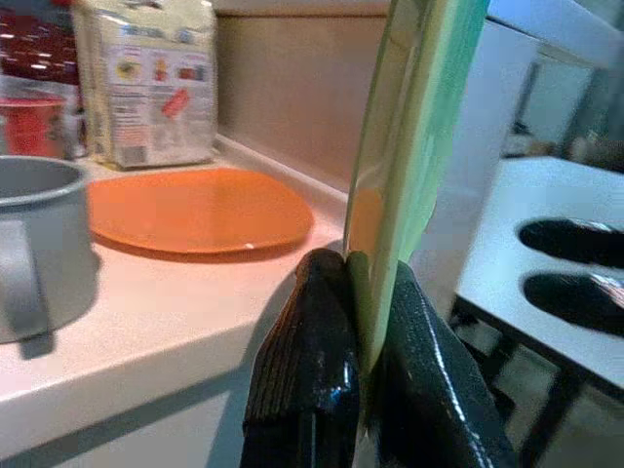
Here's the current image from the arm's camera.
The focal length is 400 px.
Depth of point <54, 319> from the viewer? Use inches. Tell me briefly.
In camera coordinates, point <54, 319> has a depth of 8.0 inches.

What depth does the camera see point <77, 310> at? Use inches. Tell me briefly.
In camera coordinates, point <77, 310> has a depth of 8.5 inches.

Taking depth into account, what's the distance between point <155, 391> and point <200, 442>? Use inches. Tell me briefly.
Going straight from point <155, 391> to point <200, 442> covers 3.7 inches.

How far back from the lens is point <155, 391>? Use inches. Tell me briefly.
The distance between the lens and point <155, 391> is 8.6 inches.

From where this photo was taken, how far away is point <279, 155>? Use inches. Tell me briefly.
Point <279, 155> is at a depth of 19.1 inches.

